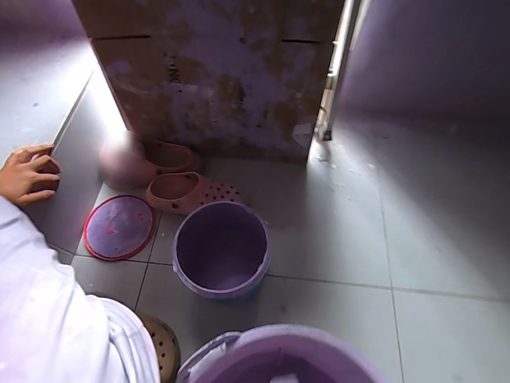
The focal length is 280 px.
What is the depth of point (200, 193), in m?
0.665
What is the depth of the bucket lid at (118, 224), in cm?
72.3
